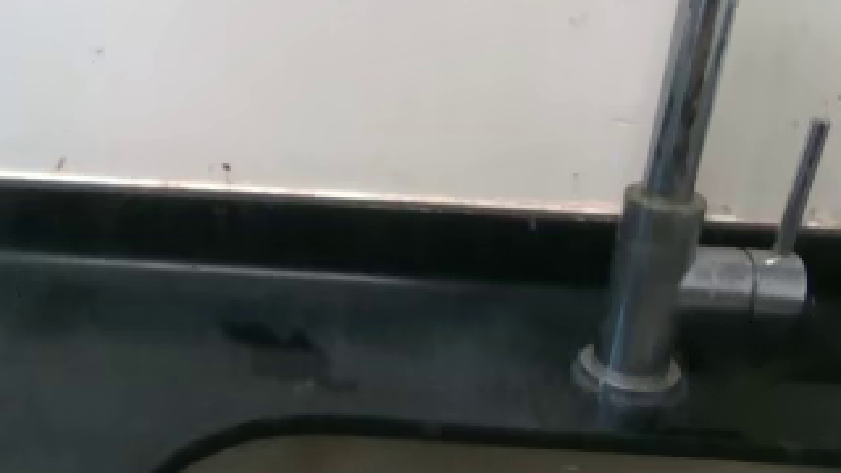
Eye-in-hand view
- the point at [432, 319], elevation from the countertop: 0.0 centimetres
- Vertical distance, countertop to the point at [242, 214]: 3.6 centimetres
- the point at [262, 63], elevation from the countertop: 12.0 centimetres
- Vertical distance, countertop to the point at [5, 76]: 10.6 centimetres
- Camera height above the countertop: 24.3 centimetres
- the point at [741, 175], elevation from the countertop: 7.0 centimetres
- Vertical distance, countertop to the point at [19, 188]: 4.4 centimetres
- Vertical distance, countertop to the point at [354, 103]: 10.1 centimetres
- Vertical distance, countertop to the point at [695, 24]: 17.3 centimetres
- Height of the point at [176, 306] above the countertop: 0.0 centimetres
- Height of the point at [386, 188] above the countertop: 5.1 centimetres
